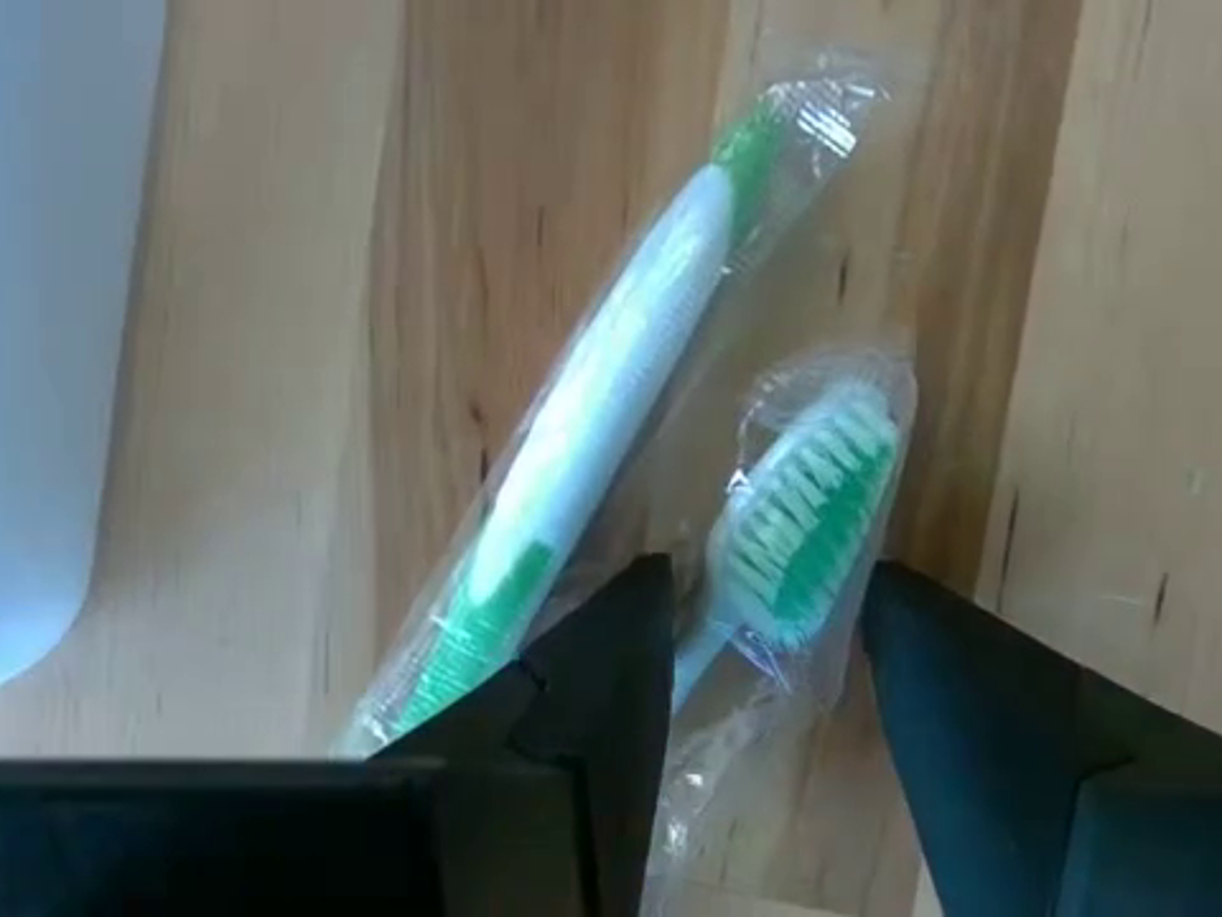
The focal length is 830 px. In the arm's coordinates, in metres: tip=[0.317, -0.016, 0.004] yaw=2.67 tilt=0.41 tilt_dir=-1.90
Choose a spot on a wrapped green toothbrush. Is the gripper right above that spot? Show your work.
Wrapped green toothbrush: at (808, 520)
Spot straight below the gripper: (774, 609)
Gap right in the image ≈ 0.004 m
Gap up in the image ≈ 0.012 m
Image right, in the arm's axes = (cos(yaw), sin(yaw)) = (cos(2.67), sin(2.67)) = (-0.891, 0.454)
Image up, in the arm's axes = (-sin(yaw), cos(yaw)) = (-0.454, -0.891)
Move = gap right × image right + gap up × image up = 0.004 × (-0.891, 0.454) + 0.012 × (-0.454, -0.891) = (-0.009, -0.009) m
Target = tip + move = (0.317, -0.016) + (-0.009, -0.009) = (0.308, -0.025) m
Length of the move = √((-0.009)² + (-0.009)²) = 0.013 m
Lined up (within 0.02 m)? 0.013 < 0.02, so yes
